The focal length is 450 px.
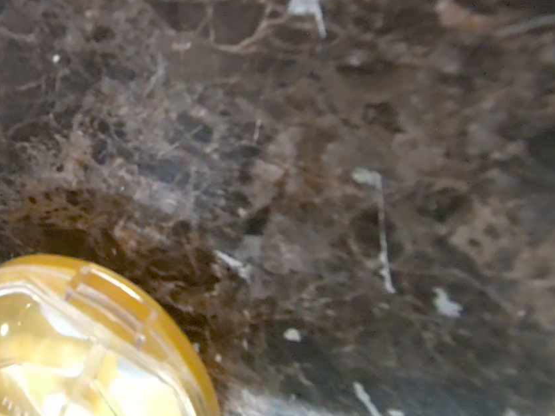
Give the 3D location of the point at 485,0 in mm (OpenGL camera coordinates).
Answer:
(30, 30, -81)

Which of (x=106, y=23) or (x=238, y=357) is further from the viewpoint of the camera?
(x=238, y=357)

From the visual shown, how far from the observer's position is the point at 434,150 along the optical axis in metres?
0.090

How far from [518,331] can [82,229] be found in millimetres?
90

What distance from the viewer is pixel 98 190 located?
0.098 metres

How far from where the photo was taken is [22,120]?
0.094 metres

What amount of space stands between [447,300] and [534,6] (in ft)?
0.158

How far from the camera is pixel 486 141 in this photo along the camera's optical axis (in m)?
0.089

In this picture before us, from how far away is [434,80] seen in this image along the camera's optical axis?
3.37 inches

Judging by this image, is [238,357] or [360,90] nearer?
[360,90]

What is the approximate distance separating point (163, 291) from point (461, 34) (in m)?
0.074

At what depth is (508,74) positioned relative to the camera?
85 mm

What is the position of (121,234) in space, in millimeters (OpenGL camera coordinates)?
(-37, -6, -101)

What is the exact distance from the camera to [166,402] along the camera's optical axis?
98mm

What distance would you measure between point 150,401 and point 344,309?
4.7 cm

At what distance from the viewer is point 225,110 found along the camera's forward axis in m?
0.090

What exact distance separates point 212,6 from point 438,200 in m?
0.052

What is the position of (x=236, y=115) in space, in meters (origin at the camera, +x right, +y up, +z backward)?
(-0.009, 0.017, -0.090)

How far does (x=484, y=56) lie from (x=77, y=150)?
0.077 m

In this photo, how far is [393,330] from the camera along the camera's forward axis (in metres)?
0.102
